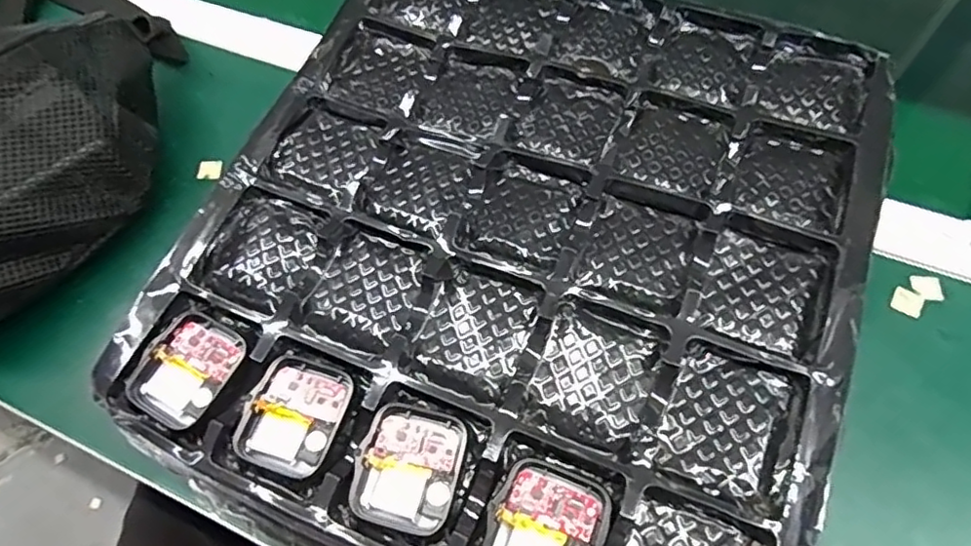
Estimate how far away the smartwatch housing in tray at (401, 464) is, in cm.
21.6
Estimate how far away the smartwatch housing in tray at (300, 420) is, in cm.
22.6
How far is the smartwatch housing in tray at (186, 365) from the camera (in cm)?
23.8
